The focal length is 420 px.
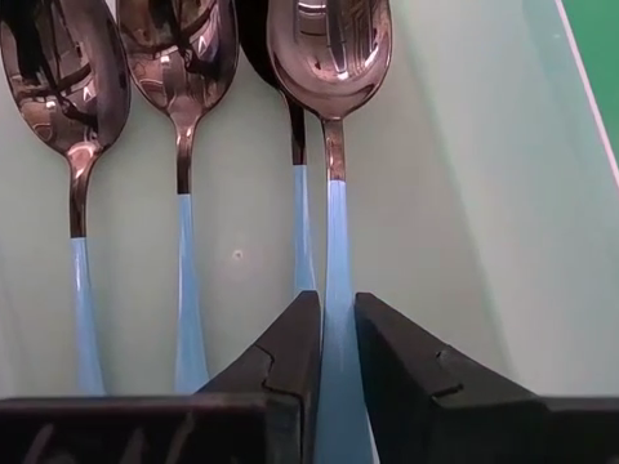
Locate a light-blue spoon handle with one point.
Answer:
(339, 245)

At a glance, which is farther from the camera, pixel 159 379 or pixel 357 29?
pixel 159 379

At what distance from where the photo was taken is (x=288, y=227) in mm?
149

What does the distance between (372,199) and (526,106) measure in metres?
0.07

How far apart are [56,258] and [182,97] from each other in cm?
7.2

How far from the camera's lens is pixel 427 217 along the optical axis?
157 millimetres

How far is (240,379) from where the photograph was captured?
0.199ft

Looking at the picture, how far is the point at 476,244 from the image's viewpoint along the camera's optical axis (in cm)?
15.8

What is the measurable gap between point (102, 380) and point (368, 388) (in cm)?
9.8

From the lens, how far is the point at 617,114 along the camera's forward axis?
167 mm

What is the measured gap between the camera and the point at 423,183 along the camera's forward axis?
0.16 metres

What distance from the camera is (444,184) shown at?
0.16 metres

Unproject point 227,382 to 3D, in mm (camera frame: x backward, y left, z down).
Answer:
(-60, 12, 22)

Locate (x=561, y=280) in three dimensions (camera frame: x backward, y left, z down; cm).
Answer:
(-15.9, -9.6, 1.8)

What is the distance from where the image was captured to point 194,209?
0.15 m

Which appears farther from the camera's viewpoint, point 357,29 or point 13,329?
point 13,329

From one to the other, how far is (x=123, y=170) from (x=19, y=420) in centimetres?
12.6
